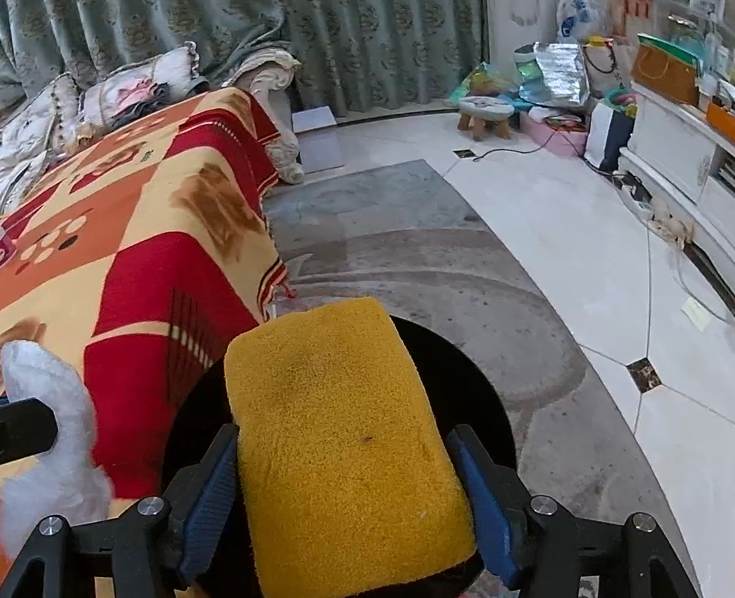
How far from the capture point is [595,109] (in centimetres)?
122.3

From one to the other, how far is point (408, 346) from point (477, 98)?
1.71 metres

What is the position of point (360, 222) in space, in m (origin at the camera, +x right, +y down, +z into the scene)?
(-0.020, -0.236, 1.121)

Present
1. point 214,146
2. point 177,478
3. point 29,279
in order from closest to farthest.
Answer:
1. point 177,478
2. point 29,279
3. point 214,146

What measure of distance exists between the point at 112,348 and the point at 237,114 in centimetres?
65.2

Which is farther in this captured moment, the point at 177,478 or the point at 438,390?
the point at 438,390

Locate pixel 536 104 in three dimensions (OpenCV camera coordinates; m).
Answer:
(0.816, -0.945, 1.461)

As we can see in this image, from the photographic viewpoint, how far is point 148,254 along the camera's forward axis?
11.92 inches

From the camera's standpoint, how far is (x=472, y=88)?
162.7 centimetres

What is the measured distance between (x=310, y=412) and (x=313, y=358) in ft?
0.06

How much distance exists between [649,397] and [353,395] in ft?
2.78

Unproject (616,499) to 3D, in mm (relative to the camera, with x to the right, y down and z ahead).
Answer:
(478, 352, 496)

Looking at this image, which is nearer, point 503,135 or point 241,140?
point 241,140

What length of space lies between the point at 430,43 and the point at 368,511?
2.27 metres

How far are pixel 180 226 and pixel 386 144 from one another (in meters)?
1.39

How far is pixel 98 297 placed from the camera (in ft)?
0.89

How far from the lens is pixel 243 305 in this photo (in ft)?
1.36

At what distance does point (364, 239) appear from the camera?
1.06 meters

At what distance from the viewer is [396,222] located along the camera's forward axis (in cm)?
110.2

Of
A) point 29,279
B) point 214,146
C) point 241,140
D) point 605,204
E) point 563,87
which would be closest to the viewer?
point 29,279

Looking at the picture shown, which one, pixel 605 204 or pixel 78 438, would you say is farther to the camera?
pixel 605 204

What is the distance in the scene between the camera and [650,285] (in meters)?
0.86

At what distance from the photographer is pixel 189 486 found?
0.07 meters
